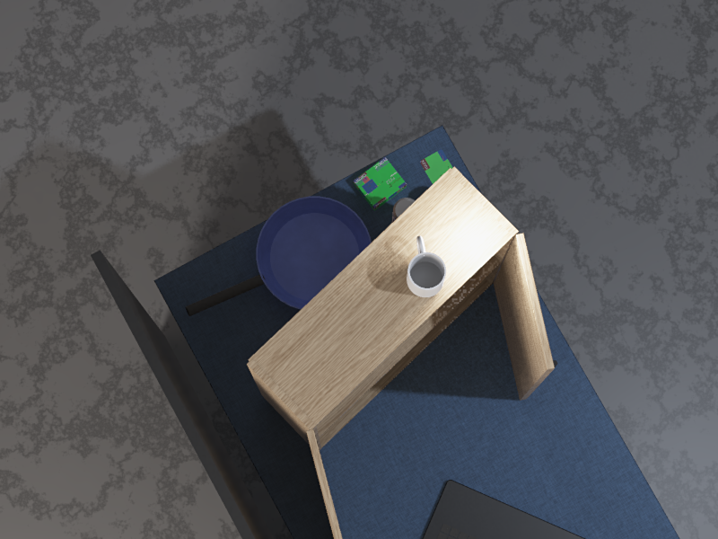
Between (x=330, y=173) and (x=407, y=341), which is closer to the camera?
(x=407, y=341)

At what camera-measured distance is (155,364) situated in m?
3.410

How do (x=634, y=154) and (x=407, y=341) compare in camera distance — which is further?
(x=634, y=154)

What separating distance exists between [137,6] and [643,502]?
187.1 centimetres

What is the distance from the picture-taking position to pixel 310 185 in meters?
4.687

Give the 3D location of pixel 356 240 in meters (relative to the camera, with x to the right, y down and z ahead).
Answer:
(-0.005, -0.061, 3.899)

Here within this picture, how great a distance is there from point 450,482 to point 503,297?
39.3 centimetres

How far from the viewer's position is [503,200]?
15.360ft

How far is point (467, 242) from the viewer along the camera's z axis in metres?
3.341

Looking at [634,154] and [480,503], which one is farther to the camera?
[634,154]

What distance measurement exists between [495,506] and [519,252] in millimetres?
679

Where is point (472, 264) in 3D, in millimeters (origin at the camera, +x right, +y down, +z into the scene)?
(202, -9, 3335)

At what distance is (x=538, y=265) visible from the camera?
4.655 meters

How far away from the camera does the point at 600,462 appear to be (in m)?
3.829

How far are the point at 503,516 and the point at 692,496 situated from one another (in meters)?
0.923

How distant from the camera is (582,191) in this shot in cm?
468.6

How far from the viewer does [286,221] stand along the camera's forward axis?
3904 mm

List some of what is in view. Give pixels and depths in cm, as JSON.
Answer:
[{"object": "pan", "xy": [300, 251], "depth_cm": 389.6}, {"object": "mug", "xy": [425, 272], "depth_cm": 332.8}]
